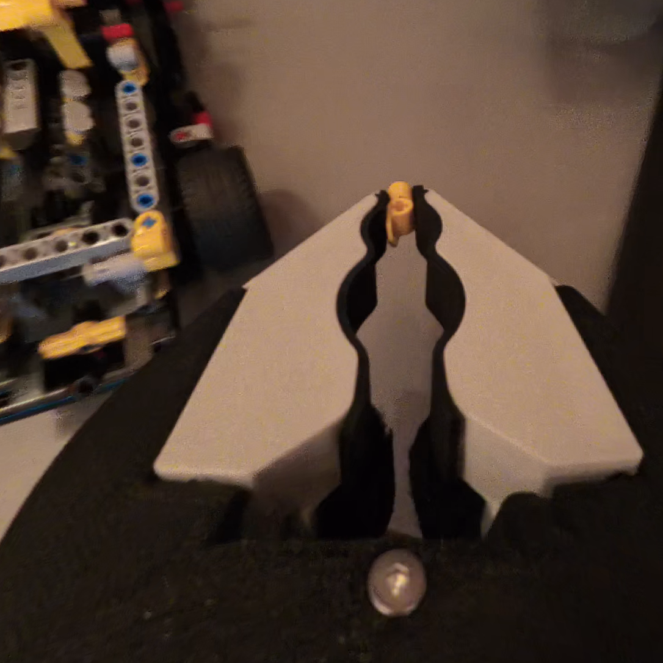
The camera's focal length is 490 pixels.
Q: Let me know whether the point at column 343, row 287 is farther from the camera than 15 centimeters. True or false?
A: False.
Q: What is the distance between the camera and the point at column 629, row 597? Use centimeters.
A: Looks like 5.0 centimeters.
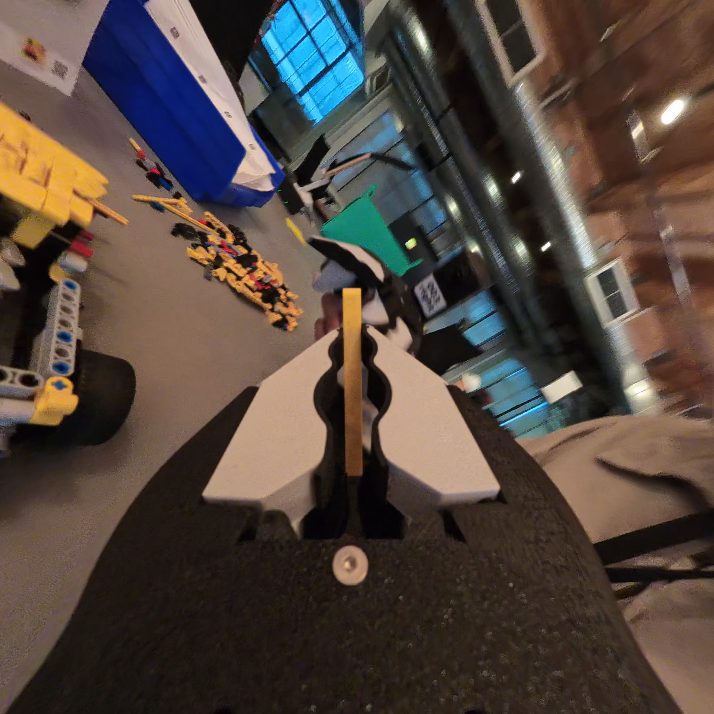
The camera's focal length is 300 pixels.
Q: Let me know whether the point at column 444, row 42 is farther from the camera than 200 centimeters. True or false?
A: True.
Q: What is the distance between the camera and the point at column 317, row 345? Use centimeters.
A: Looks like 11.6 centimeters.
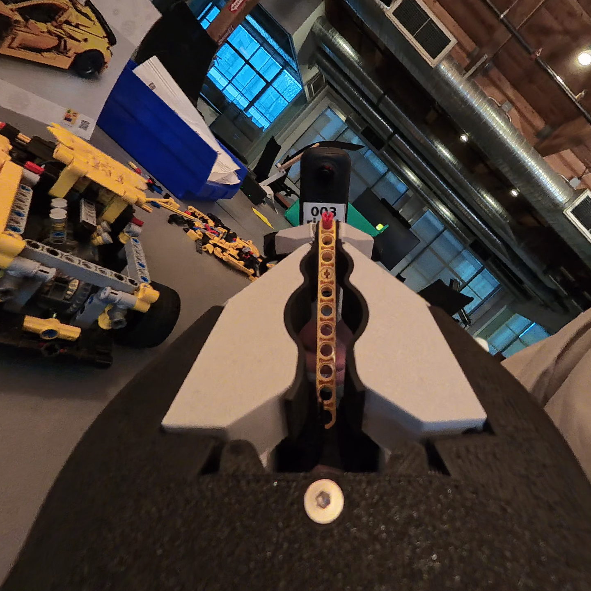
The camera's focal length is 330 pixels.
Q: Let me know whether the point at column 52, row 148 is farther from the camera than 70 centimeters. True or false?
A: False.
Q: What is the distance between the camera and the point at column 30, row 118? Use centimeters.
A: Looks like 38.9 centimeters.
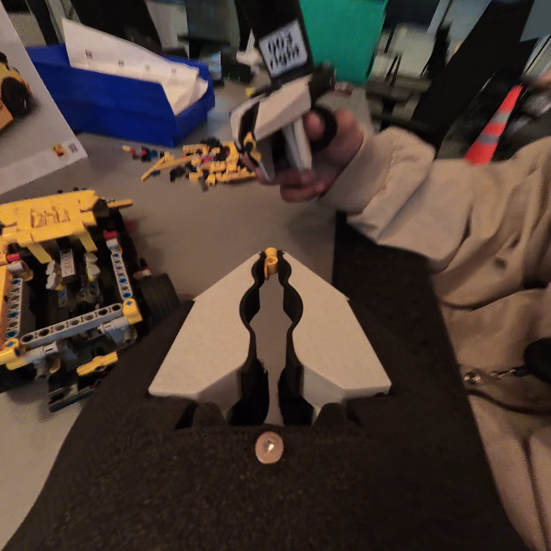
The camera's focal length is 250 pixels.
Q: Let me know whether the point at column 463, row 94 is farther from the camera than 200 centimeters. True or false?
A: False.
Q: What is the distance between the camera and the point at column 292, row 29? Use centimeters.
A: Looks like 22.1 centimeters.
